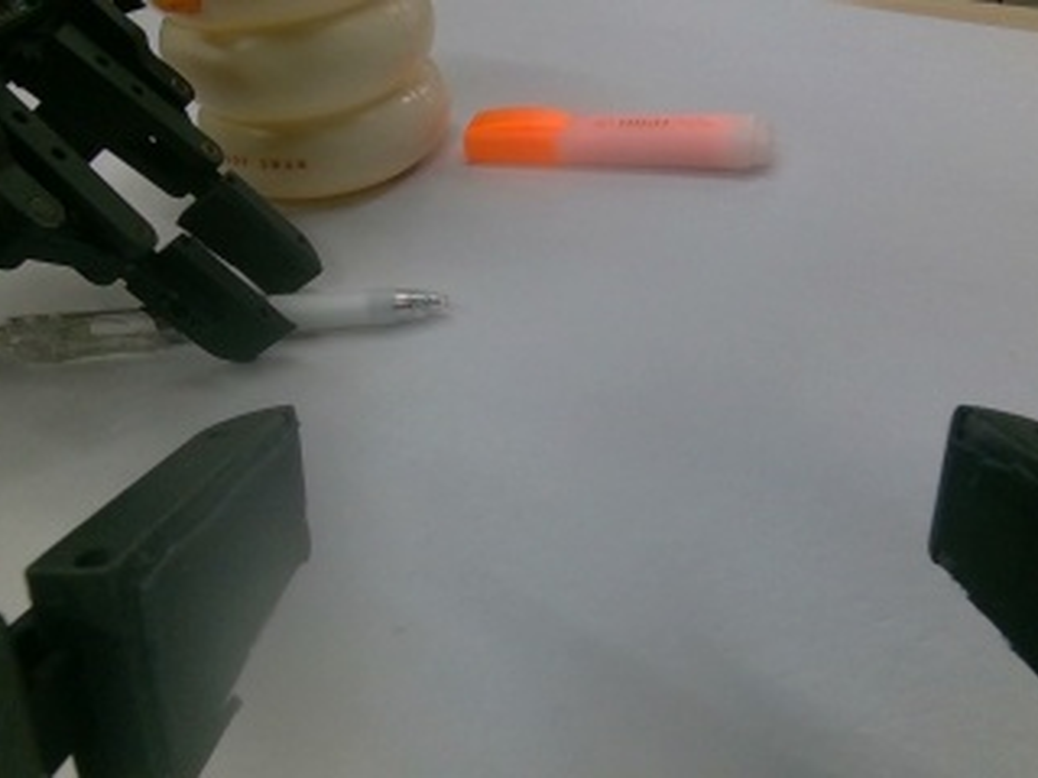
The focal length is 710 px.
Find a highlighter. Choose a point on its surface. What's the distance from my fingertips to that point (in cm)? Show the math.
Where the fingertips would meet: pixel (609, 429), depth ≈ 11.2 cm
Highlighter: pixel (514, 137), depth ≈ 27.8 cm
Forward = object depth - fingertip depth = 27.8 - 11.2 = 16.6 cm
Right of the fingertips ≈ -2.4 cm
Down from the fingertips ≈ -10.5 cm
Total distance = sqrt(forward^2 + right^2 + down^2) = sqrt(16.6^2 + (-2.4)^2 + (-10.5)^2) = 19.8 cm
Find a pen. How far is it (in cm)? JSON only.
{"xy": [69, 335], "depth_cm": 21.6}
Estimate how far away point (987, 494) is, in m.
0.081
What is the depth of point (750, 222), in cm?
24.1
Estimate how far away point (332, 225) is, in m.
0.264
